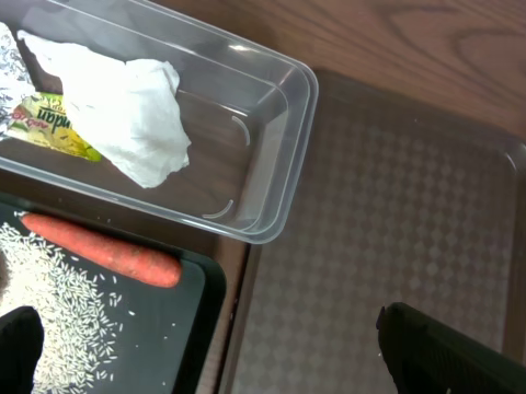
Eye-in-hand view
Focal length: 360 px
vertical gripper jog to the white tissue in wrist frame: 0.008m up
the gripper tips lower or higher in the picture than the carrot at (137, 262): lower
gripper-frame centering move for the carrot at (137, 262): 0.059m left and 0.099m down
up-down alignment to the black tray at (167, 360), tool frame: 0.187m down
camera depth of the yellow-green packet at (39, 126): 0.290m
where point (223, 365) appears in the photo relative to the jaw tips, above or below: below
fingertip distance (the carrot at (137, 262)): 0.198m
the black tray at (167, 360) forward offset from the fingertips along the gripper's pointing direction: 0.140m
